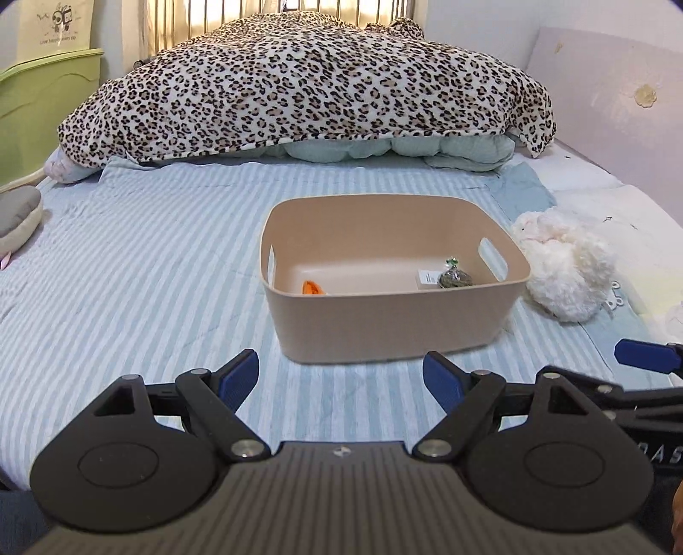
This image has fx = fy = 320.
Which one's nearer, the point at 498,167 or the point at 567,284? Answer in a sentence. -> Of the point at 498,167 and the point at 567,284, nearest the camera position is the point at 567,284.
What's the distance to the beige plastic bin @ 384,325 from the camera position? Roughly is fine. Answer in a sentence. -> The beige plastic bin @ 384,325 is at a depth of 30 centimeters.
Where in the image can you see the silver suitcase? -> I don't see a silver suitcase.
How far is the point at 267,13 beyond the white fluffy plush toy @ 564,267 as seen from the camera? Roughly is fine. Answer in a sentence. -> The distance from the camera to the point at 267,13 minus the distance to the white fluffy plush toy @ 564,267 comes out to 86 centimeters.
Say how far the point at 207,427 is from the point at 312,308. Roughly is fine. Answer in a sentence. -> As the crow flies, the point at 207,427 to the point at 312,308 is 21 centimeters.
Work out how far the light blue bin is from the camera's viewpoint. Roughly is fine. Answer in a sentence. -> I can't tell, because I don't see any light blue bin.
